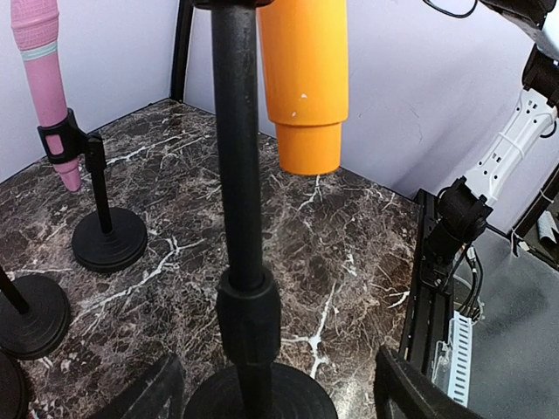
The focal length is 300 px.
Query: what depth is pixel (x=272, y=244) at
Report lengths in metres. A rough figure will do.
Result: 0.44 metres or so.
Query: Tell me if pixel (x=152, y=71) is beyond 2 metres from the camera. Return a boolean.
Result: false
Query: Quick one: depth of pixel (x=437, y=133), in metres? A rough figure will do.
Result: It's roughly 0.59 metres from the lens.
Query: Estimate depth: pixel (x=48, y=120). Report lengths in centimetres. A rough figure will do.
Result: 22 centimetres from the camera.
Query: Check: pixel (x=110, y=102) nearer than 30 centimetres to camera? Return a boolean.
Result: false
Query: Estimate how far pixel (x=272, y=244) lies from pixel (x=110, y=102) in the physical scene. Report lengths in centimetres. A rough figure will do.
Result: 53 centimetres
